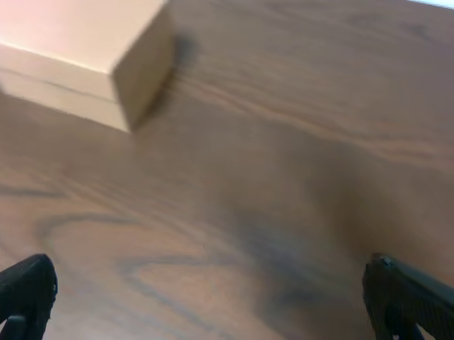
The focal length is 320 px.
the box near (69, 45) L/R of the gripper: left
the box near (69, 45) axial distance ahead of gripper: 27 centimeters
